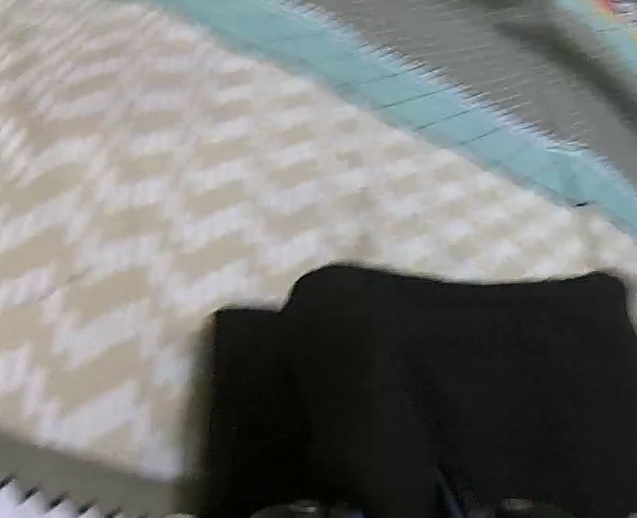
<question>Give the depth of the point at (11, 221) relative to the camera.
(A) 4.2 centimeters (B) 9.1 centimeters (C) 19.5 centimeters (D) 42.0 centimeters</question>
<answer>C</answer>
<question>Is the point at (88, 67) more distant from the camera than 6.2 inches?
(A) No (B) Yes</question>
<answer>B</answer>
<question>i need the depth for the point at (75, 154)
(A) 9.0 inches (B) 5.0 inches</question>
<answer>A</answer>
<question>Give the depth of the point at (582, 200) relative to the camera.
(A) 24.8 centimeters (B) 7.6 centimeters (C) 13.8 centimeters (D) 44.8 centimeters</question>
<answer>D</answer>
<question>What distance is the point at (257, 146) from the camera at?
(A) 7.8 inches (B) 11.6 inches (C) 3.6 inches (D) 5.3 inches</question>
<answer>B</answer>
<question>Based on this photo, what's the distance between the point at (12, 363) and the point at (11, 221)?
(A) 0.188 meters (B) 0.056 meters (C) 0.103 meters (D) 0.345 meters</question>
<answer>B</answer>
